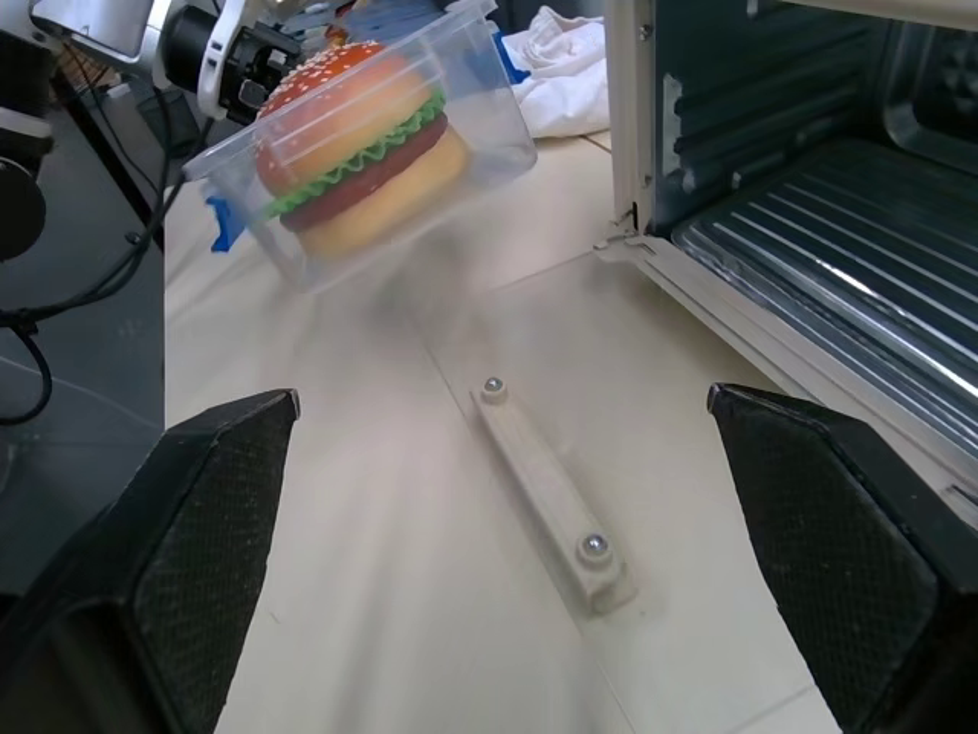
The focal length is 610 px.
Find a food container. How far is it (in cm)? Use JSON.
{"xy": [317, 152], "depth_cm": 28.8}
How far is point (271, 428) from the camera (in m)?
0.089
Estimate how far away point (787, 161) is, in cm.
37.1
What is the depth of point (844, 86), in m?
0.356
